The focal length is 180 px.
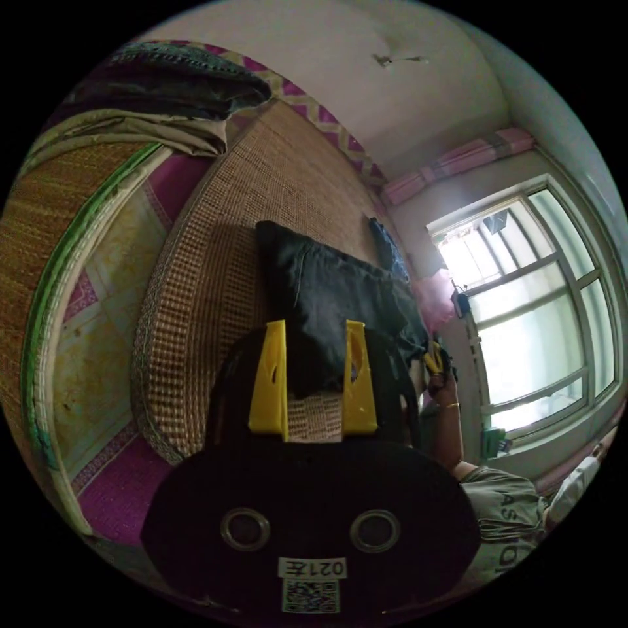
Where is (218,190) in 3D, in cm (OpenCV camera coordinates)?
(-16.5, -21.2, 23.7)

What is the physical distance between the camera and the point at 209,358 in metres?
0.173

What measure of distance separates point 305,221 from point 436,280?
4.245ft

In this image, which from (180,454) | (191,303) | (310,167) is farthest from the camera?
(310,167)

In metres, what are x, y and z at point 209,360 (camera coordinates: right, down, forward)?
(-0.114, 0.044, 0.173)

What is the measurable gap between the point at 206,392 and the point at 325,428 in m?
0.192

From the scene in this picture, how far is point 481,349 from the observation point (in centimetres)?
134.1

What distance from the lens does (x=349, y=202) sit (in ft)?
2.674

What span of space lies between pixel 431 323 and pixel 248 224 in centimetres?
148.7

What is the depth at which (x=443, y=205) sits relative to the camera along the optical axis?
1644 mm

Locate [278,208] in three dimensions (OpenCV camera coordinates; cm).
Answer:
(-8.4, -23.2, 34.7)

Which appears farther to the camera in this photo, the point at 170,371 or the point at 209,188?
the point at 209,188

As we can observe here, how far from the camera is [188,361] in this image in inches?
6.10

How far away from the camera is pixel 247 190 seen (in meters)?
0.292

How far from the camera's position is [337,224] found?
0.571 m

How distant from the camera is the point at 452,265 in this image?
1822 mm

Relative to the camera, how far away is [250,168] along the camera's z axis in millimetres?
315

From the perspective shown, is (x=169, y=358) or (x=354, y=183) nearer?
(x=169, y=358)

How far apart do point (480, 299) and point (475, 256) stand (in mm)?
608

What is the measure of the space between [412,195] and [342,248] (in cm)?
224.6

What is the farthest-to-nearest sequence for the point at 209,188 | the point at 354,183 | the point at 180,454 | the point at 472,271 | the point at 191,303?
the point at 472,271 → the point at 354,183 → the point at 209,188 → the point at 191,303 → the point at 180,454

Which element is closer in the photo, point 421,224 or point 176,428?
point 176,428

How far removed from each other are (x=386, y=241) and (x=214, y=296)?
0.855m
